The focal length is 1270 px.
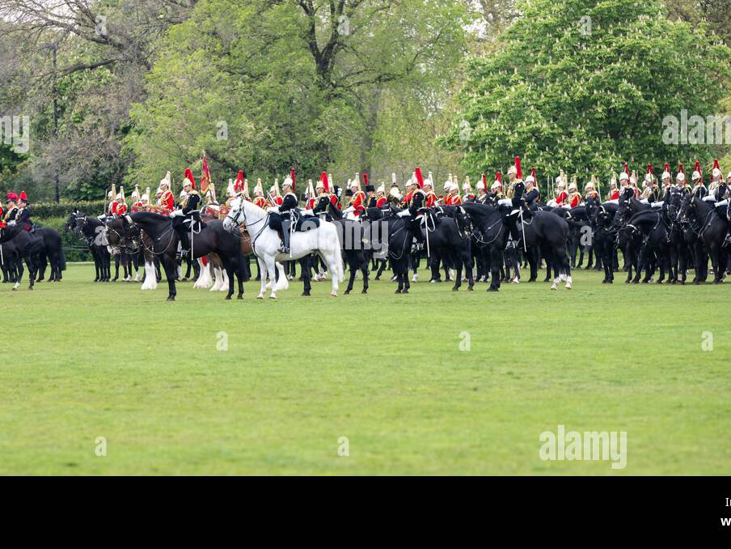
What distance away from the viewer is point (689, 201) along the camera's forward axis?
31574 mm

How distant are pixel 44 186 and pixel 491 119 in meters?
29.0

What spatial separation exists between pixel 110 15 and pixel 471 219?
37.8 m

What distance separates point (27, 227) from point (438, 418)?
28.6m

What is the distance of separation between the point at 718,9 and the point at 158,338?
56.0 metres

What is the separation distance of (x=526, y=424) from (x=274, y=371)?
4.55m

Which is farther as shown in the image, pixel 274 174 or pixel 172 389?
pixel 274 174

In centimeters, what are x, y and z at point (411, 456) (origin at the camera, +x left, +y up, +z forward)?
(-35, -140, 981)

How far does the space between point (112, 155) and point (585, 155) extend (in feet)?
78.6

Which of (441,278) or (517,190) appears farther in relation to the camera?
(441,278)

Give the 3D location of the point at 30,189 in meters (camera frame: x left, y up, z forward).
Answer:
(19.43, 4.95, 73.38)

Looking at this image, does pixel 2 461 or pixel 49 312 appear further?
pixel 49 312

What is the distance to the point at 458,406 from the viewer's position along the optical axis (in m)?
12.2

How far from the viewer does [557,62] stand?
55.5 meters

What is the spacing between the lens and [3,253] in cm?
3615

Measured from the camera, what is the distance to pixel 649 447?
10.0 metres

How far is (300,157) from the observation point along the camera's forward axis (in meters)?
57.1

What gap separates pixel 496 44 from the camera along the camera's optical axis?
72.9 meters

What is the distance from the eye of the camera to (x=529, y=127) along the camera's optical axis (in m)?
53.7

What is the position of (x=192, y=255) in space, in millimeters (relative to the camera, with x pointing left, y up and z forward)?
(3912, 429, 28611)

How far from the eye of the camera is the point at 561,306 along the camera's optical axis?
80.1ft
